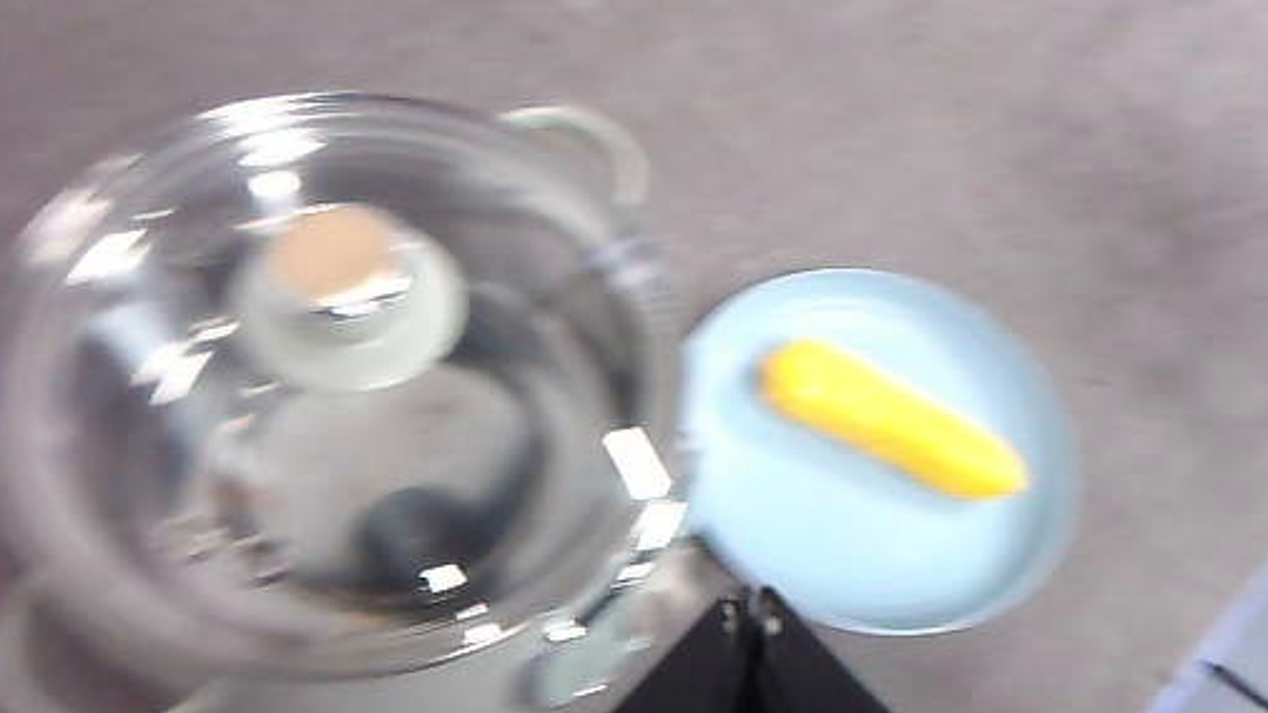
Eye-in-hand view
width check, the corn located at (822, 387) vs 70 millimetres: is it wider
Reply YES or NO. NO
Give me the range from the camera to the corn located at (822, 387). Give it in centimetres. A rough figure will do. Approximately 55 centimetres
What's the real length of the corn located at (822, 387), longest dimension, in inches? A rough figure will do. Approximately 6 inches
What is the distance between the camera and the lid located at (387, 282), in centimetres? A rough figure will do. Approximately 36 centimetres
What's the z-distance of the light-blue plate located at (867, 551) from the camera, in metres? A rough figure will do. Approximately 0.55 metres
